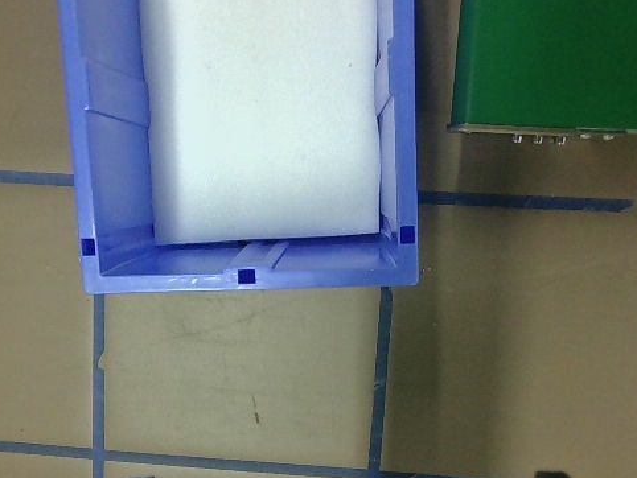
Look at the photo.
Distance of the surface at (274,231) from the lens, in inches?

18.2 inches.

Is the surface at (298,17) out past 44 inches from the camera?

No.

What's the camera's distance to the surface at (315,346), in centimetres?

50.7 centimetres.

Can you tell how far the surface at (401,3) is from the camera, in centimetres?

34.3 centimetres.

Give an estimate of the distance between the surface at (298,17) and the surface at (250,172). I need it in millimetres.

115 millimetres.

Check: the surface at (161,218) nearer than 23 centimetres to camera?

No.

